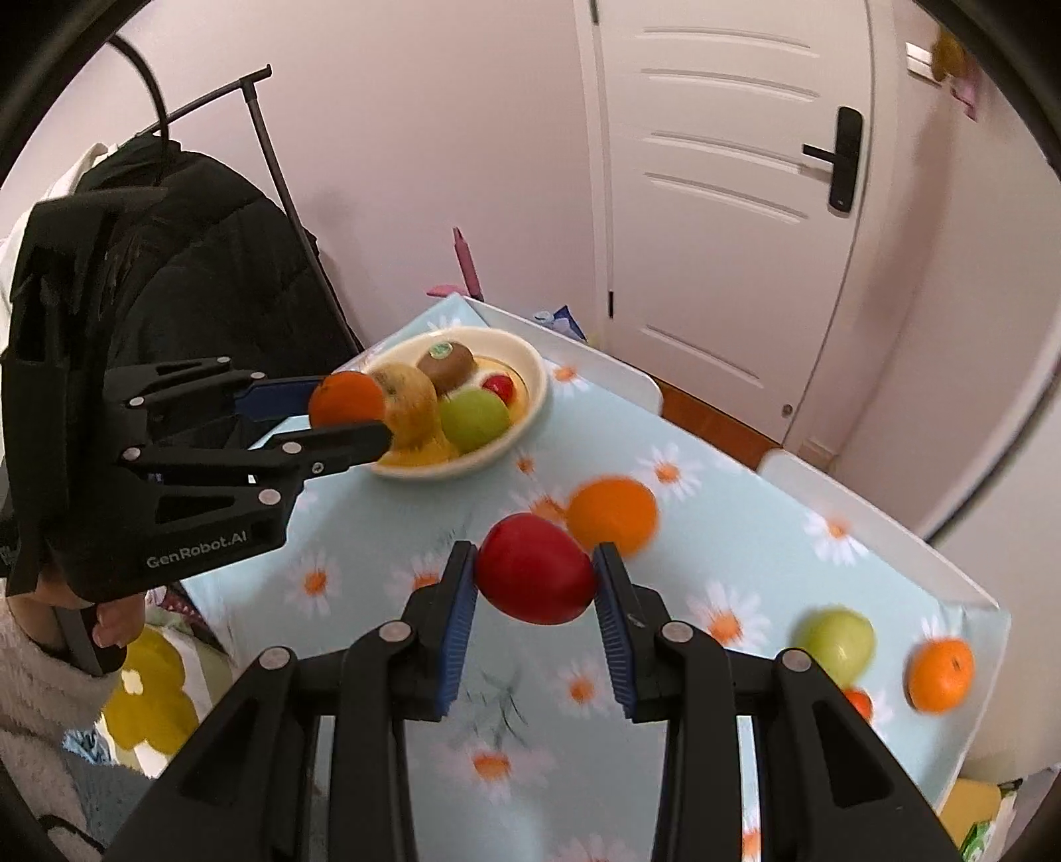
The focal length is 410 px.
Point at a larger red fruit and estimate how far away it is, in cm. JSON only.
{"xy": [532, 569], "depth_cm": 10.6}
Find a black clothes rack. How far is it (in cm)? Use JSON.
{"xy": [322, 276], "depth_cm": 53.9}
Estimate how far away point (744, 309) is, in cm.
102.8
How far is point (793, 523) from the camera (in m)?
0.26
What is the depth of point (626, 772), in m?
0.17
